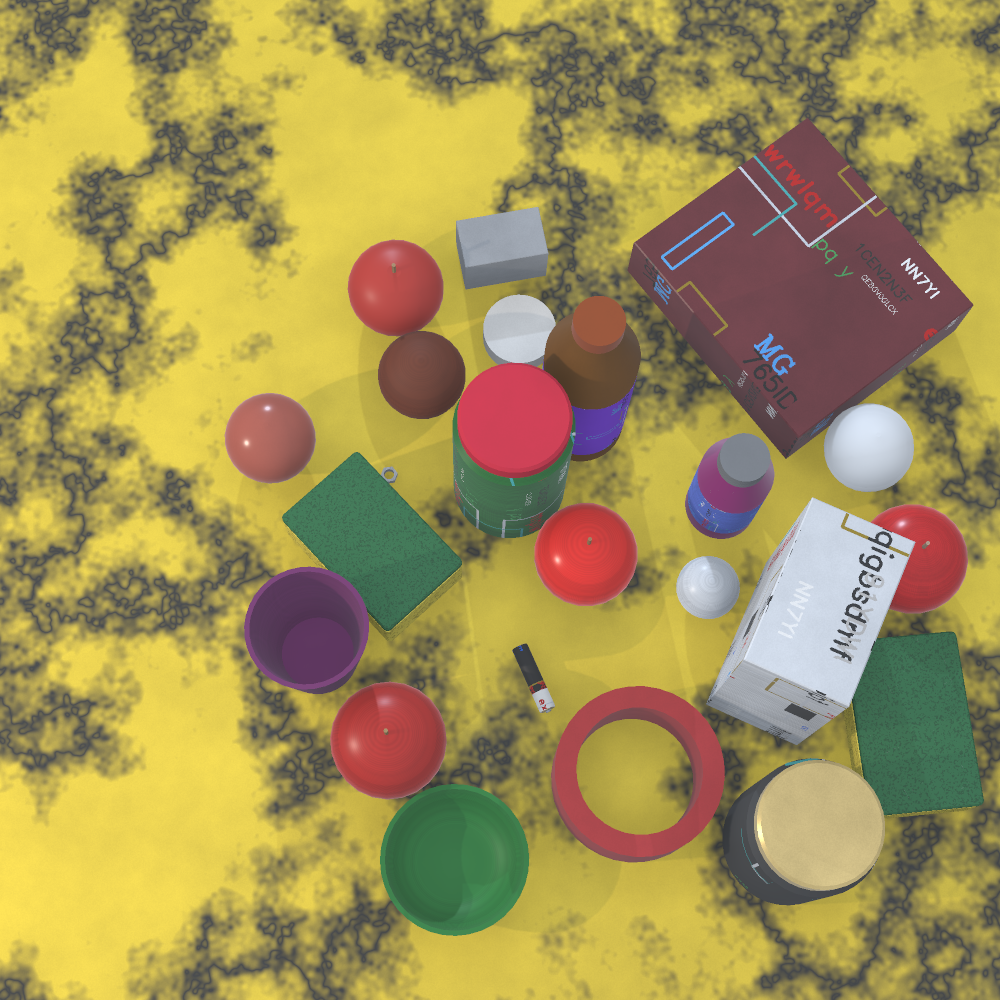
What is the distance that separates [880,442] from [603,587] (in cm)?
19.7

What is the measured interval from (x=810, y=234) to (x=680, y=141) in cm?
12.8

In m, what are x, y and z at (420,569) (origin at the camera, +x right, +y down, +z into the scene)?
(-0.049, 0.043, 1.118)

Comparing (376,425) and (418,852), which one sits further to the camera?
(376,425)

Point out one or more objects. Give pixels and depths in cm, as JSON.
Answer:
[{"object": "ball", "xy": [868, 447], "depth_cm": 112.9}, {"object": "block", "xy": [501, 248], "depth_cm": 117.7}]

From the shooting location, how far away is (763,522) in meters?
1.172

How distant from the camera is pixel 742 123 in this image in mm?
1246

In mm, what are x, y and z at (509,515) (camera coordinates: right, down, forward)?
(6, 9, 1105)

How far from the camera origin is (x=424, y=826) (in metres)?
1.110

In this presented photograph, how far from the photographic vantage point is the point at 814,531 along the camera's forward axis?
1.003 metres

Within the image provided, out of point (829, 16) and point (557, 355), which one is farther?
point (829, 16)

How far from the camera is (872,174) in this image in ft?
4.062

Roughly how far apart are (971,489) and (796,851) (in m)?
0.310

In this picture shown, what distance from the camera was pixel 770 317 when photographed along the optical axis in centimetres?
115.7

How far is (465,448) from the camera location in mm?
1033

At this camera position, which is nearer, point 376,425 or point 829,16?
point 376,425

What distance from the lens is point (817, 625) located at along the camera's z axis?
3.246 feet

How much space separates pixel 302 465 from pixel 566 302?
21.3 cm
